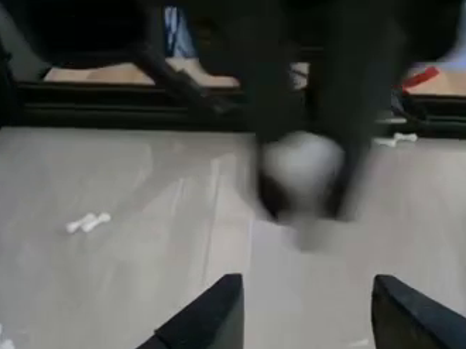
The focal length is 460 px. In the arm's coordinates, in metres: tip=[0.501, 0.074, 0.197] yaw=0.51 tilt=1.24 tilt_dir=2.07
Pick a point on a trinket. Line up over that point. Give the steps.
Trinket: pixel (300, 163)
Spot straight below the gripper: (319, 299)
Gap right in the picture ~ -0.009 m
Gap up in the picture ~ -0.011 m, ignoring height (the point only appears above the landing spot because of the viewpoint)
Picture right, in the arm's axes = (cos(yaw), sin(yaw)) = (cos(0.51), sin(0.51)) = (0.873, 0.488)
Picture up, in the arm's axes = (-sin(yaw), cos(yaw)) = (-0.488, 0.873)
Move = gap right * picture right + gap up * picture up = -0.009 * (0.873, 0.488) + (-0.011) * (-0.488, 0.873) = (-0.002, -0.014) m
Goal = tip + move = (0.501, 0.074) + (-0.002, -0.014) = (0.499, 0.060) m
Length of the move = sqrt((-0.002)**2 + (-0.014)**2) = 0.014 m
Lined up to begin with (within 0.02 m)? 0.014 < 0.02, so yes
